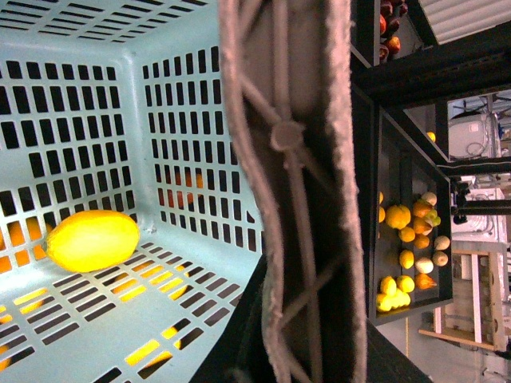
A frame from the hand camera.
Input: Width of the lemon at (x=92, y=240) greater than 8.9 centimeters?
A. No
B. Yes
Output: A
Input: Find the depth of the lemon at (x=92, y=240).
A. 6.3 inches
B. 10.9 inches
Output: B
